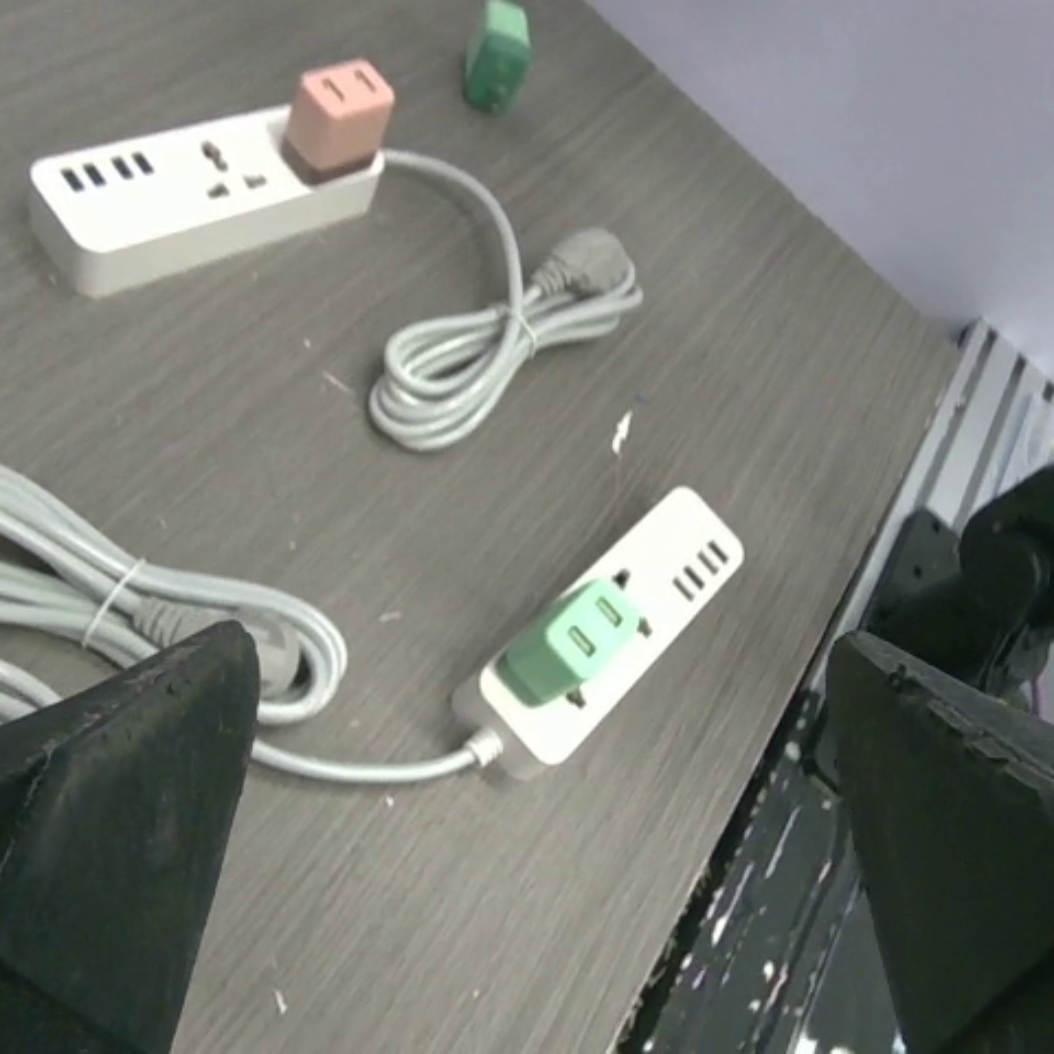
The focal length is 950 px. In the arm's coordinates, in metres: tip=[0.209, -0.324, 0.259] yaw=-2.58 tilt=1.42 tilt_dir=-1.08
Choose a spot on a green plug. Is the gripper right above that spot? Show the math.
Green plug: pixel (578, 635)
Spot straight below the gripper: (268, 894)
Error right in the image ≈ 0.087 m
Error up in the image ≈ 0.085 m
Image right, in the arm's axes = (cos(yaw), sin(yaw)) = (cos(-2.58), sin(-2.58)) = (-0.846, -0.533)
Image up, in the arm's axes = (-sin(yaw), cos(yaw)) = (0.533, -0.846)
Move = error right × image right + error up × image up = 0.087 × (-0.846, -0.533) + 0.085 × (0.533, -0.846) = (-0.028, -0.118) m
Goal = tip + move = (0.209, -0.324) + (-0.028, -0.118) = (0.181, -0.442) m
Length of the move = √((-0.028)² + (-0.118)²) = 0.121 m
Lined up (within 0.02 m)? 0.121 ≥ 0.02, so no
